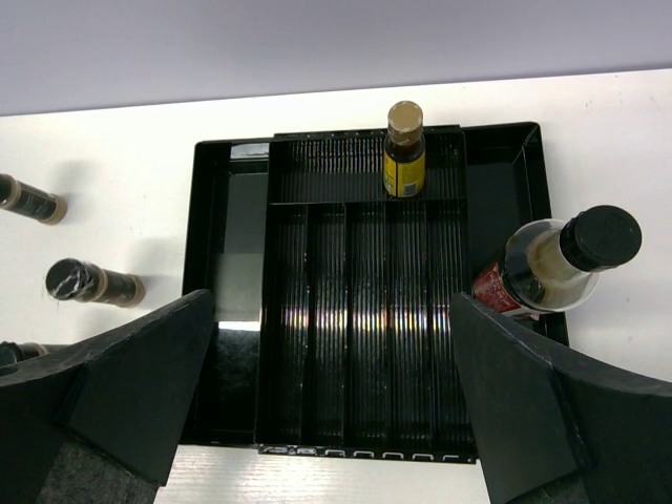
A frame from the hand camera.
Q: Distance from camera: which is greater, the tan cap seen at 404,116 or the black cap seen at 601,238? Tell me briefly.
A: The tan cap, I'd say.
Q: narrower than 36 mm, the tan cap seen at 404,116? Answer yes or no.
A: yes
Q: The tray seen at 332,275 is how far from the camera, in mm? Tell me briefly.
A: Close to 463 mm.
Q: How far are the black cap seen at 601,238 and the tray seen at 332,275 from each other, in mm? Tell me briefly.
A: Roughly 299 mm in a straight line.
